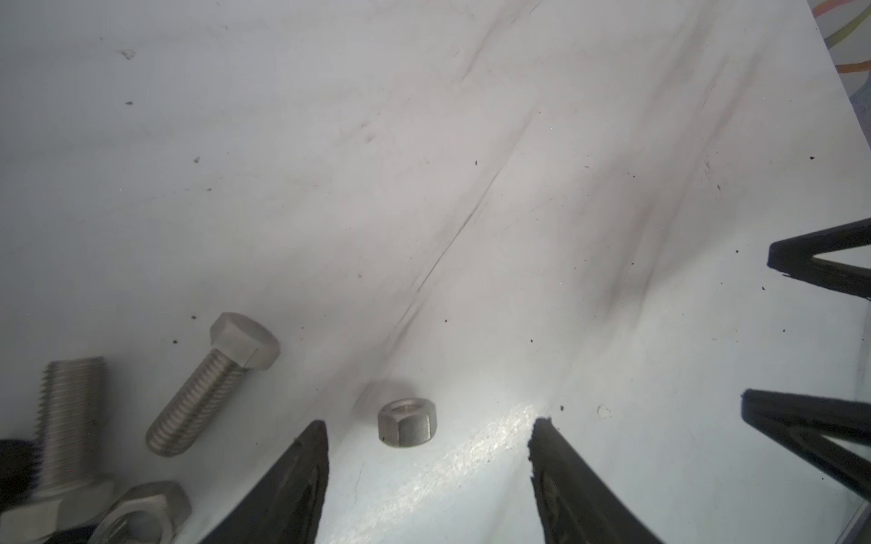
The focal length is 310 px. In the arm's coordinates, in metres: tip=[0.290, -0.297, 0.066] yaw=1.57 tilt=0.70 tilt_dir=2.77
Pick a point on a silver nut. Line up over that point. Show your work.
Silver nut: at (406, 418)
Spot straight below the gripper: (401, 409)
Error right in the image ~ 0.001 m
Error up in the image ~ -0.003 m
Image right, in the arm's axes = (cos(yaw), sin(yaw)) = (cos(1.57), sin(1.57)) = (0.001, 1.000)
Image up, in the arm's axes = (-sin(yaw), cos(yaw)) = (-1.000, 0.001)
Move = error right * image right + error up * image up = 0.001 * (0.001, 1.000) + (-0.003) * (-1.000, 0.001) = (0.003, 0.001) m
Goal = tip + move = (0.290, -0.297) + (0.003, 0.001) = (0.293, -0.296) m
Length of the move = sqrt(0.003**2 + 0.001**2) = 0.003 m
Lined up already (within 0.02 m)? 0.003 < 0.02, so yes
